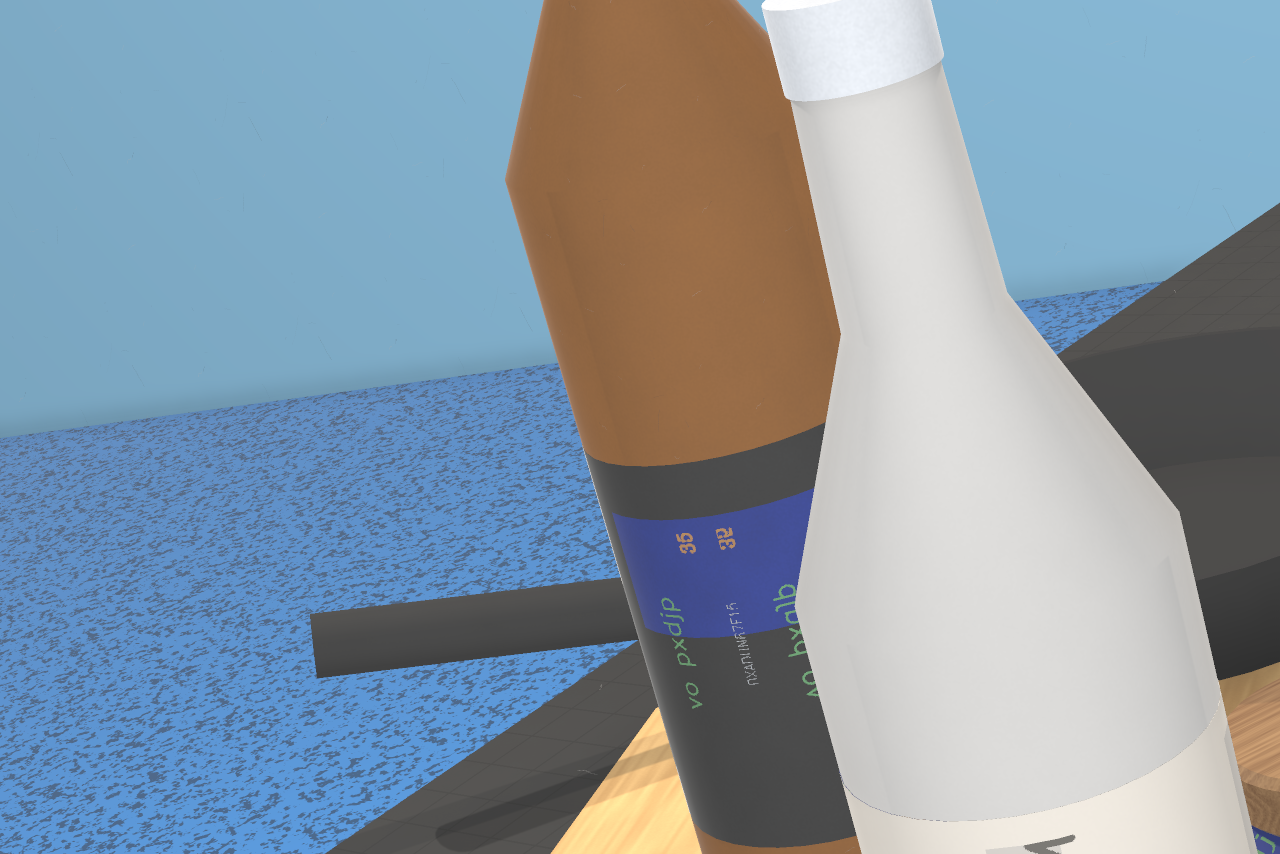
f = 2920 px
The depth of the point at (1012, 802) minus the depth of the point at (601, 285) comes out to -21.8 cm.
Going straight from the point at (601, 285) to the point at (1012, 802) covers 25.5 cm.
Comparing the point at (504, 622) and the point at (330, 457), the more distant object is the point at (330, 457).
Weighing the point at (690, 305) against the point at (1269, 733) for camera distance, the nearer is the point at (1269, 733).
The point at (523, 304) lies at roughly 380.6 cm from the camera.
